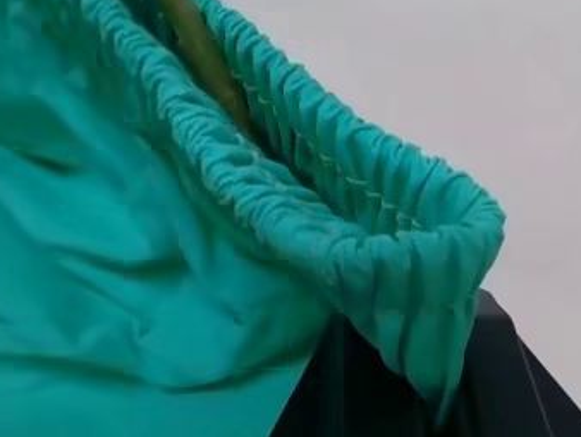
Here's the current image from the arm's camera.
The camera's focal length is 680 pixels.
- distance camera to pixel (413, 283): 61 mm
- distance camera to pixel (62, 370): 140 mm
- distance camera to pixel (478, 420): 59 mm
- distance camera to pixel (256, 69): 92 mm
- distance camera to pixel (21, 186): 154 mm
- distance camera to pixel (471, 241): 62 mm
